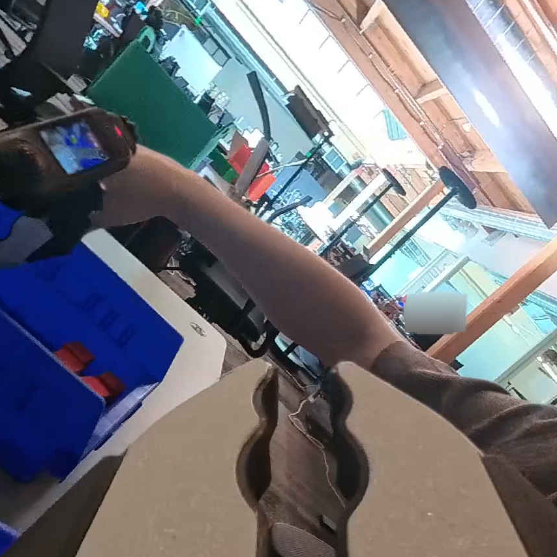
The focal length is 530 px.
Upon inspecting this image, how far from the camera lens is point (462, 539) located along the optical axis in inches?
2.72

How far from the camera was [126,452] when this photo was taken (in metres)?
0.093

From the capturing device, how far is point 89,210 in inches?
18.45

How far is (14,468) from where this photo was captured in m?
0.363

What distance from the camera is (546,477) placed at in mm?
363

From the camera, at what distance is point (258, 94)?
6.930 ft

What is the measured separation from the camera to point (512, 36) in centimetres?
379.2
